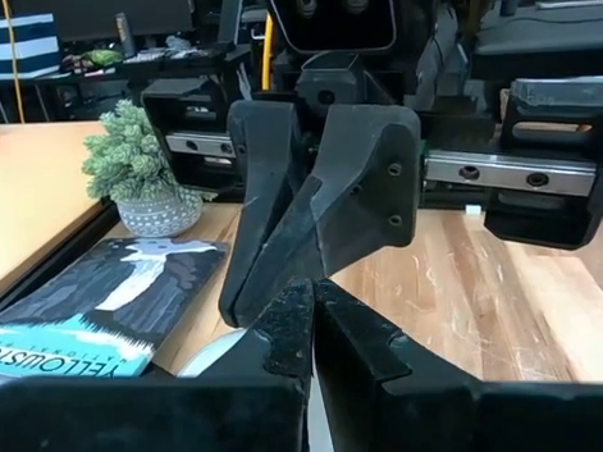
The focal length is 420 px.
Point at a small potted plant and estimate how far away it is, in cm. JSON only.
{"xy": [127, 169], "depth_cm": 40.0}
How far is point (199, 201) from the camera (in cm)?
43.8
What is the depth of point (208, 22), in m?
2.737
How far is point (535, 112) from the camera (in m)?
0.122
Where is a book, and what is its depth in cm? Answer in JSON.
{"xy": [87, 328], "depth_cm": 30.8}
